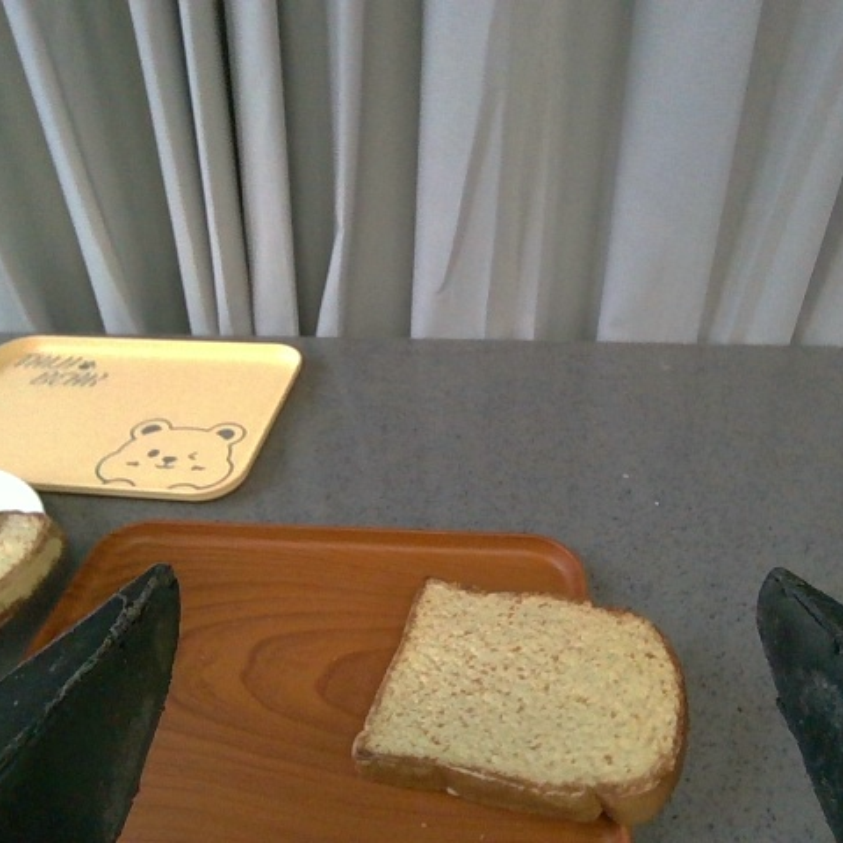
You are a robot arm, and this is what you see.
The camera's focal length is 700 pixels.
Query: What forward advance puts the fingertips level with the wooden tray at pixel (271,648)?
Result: That'd be 0.200 metres.
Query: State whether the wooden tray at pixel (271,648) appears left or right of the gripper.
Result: The answer is left.
